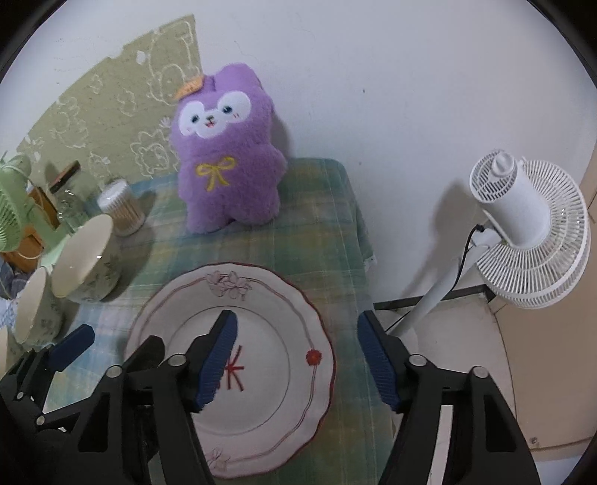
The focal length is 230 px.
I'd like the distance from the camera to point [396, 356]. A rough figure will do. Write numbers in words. eight centimetres
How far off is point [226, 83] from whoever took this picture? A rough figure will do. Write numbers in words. twenty-one centimetres
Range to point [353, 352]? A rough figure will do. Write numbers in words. seventeen centimetres
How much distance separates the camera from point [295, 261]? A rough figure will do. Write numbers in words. twenty-three centimetres
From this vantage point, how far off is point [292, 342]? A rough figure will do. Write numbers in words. seventeen centimetres
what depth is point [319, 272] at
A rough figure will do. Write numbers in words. twenty-two centimetres
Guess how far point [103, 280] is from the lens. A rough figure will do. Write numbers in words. eighteen centimetres
